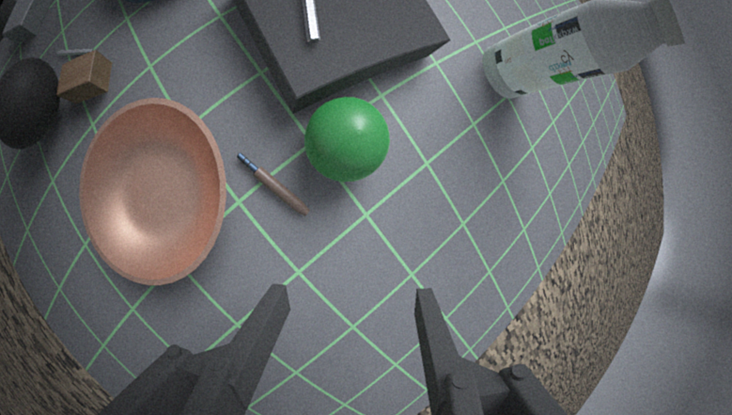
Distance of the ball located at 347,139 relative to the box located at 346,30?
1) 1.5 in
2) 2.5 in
2
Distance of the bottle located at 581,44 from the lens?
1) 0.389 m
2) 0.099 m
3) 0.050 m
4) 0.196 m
2
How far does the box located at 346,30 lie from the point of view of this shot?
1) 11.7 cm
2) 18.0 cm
1
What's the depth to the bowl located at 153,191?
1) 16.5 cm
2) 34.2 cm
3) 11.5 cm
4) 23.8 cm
3
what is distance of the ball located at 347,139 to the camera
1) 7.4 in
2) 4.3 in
2
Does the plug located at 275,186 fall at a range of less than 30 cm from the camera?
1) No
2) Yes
2
